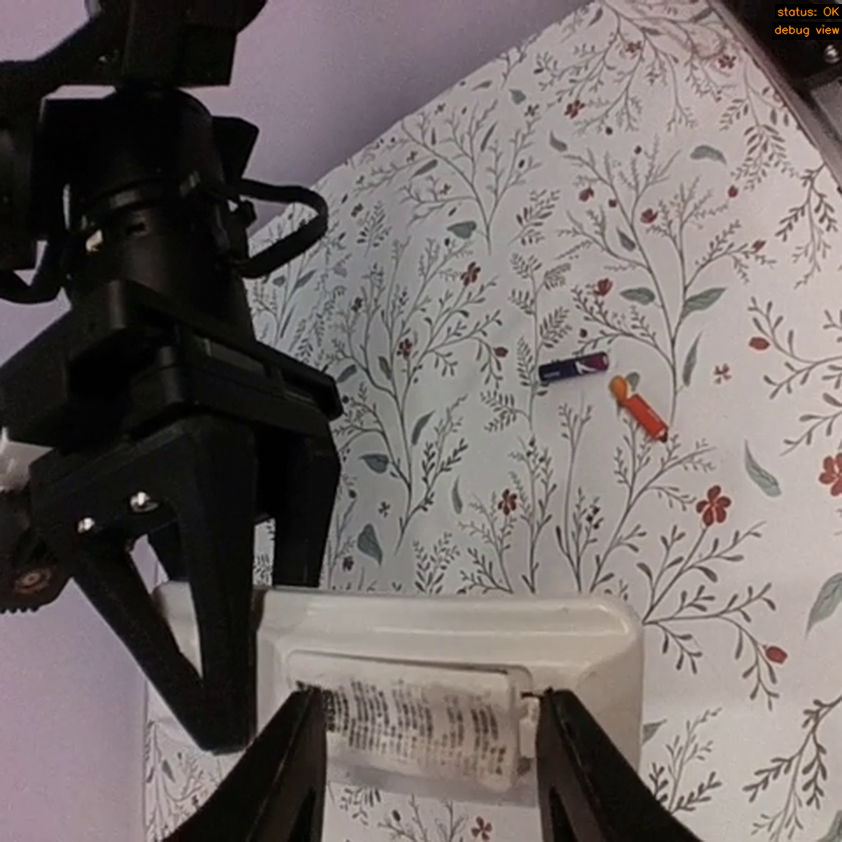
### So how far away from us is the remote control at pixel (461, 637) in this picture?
0.12 m

